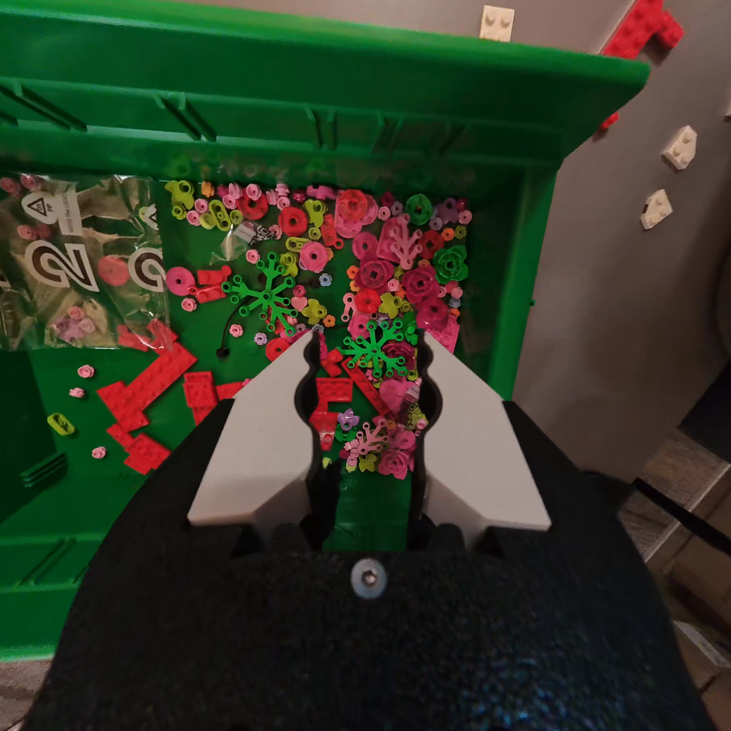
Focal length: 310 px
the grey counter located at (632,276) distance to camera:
0.206 m
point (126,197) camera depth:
0.154 m
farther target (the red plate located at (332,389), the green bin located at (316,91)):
the red plate
